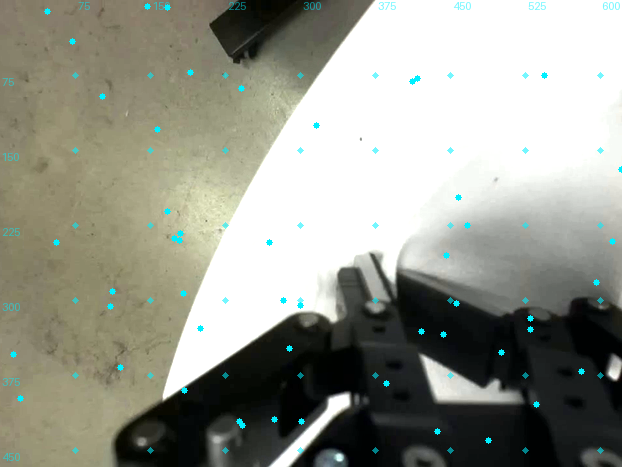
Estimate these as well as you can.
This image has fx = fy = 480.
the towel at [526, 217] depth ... 17 centimetres
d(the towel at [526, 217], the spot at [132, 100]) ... 97 centimetres
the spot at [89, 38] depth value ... 98 centimetres
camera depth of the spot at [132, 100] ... 98 centimetres
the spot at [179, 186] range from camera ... 99 centimetres
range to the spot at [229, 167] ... 96 centimetres
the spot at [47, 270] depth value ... 109 centimetres
